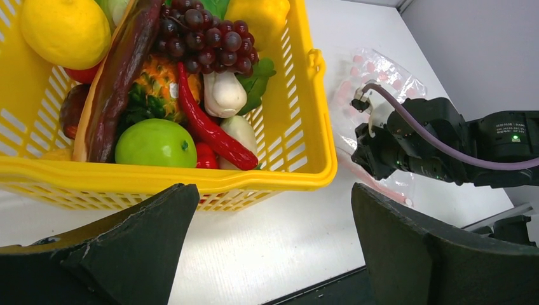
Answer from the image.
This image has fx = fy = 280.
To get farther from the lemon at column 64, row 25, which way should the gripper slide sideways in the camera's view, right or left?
Right
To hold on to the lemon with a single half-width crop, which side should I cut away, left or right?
Right
